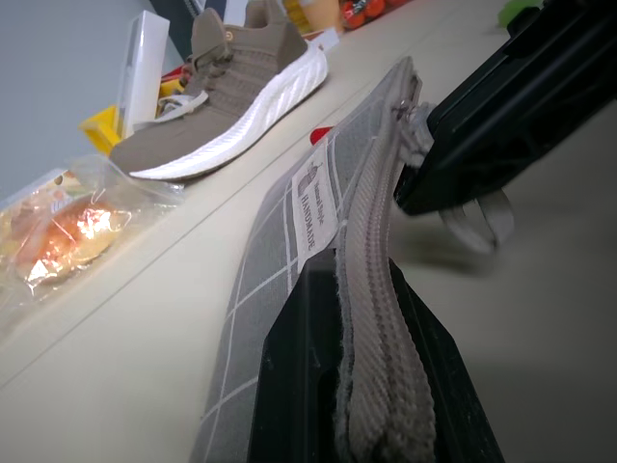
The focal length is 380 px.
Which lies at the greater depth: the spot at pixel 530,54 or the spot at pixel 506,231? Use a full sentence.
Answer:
Checking the spot at pixel 530,54 against the spot at pixel 506,231, the farther from the camera turns out to be the spot at pixel 506,231.
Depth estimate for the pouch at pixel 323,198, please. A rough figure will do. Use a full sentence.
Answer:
Relative to the camera, the pouch at pixel 323,198 sits at a depth of 0.13 metres.
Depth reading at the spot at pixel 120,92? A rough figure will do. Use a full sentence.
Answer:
Measured from the camera, the spot at pixel 120,92 is 0.50 metres away.
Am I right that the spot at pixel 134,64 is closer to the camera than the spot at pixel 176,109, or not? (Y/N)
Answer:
N
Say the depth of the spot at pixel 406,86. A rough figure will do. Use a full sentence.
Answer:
The camera sees the spot at pixel 406,86 at a depth of 0.13 metres.
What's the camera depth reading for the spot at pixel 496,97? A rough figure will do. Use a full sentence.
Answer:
The range from the camera to the spot at pixel 496,97 is 0.10 metres.
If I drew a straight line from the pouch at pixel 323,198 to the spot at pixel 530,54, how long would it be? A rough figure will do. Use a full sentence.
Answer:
The direct distance between the pouch at pixel 323,198 and the spot at pixel 530,54 works out to 0.07 metres.
